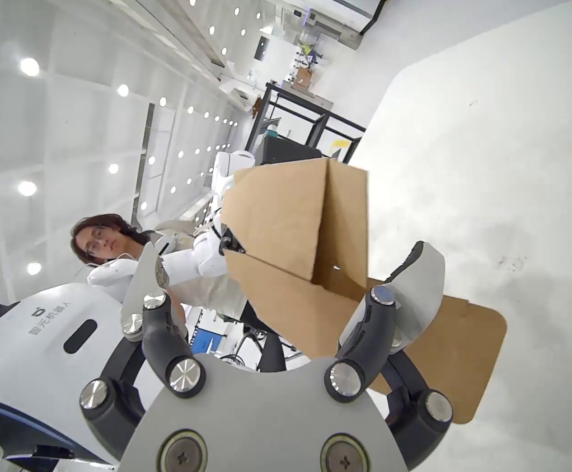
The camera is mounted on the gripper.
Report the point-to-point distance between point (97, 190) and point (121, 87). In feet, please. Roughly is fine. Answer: 6ft.
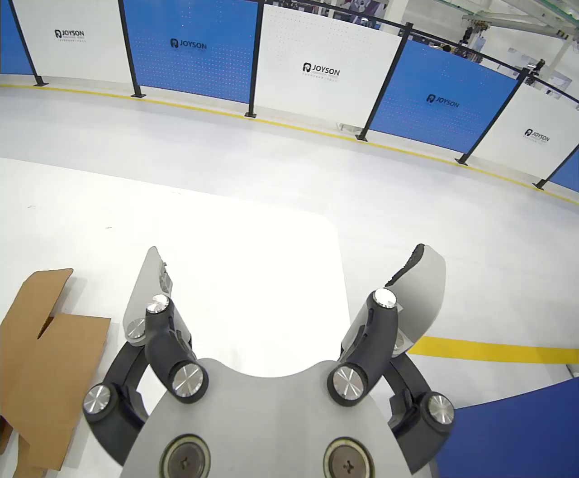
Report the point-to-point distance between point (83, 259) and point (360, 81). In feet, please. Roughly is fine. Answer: 10ft.
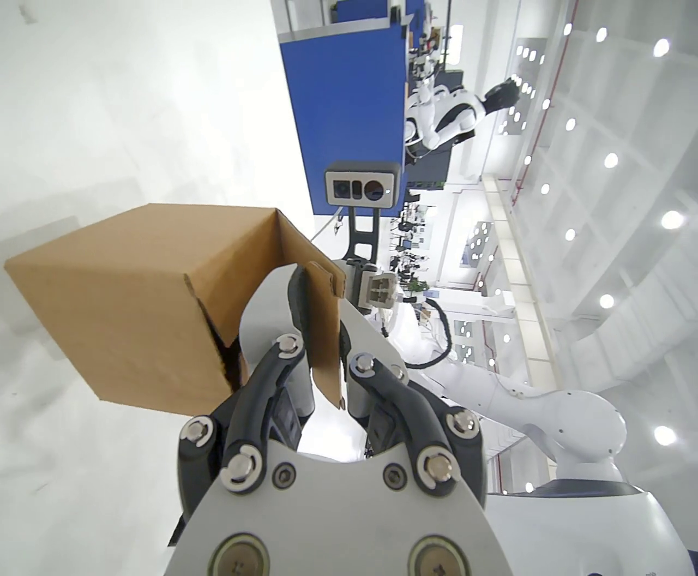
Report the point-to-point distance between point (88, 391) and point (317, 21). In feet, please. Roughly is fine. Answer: 9ft.
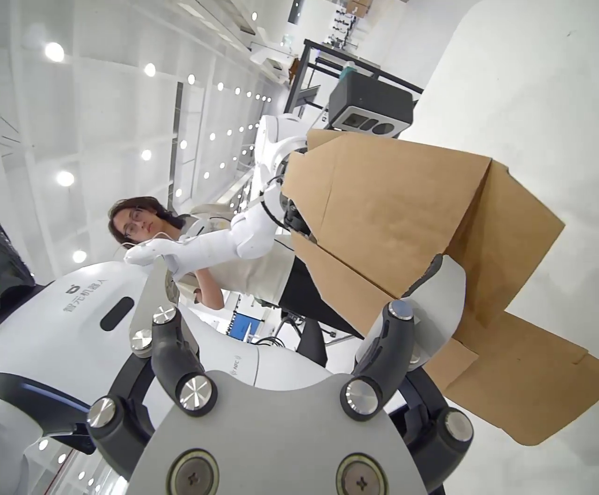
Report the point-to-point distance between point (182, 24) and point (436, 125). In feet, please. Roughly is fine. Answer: 17ft.
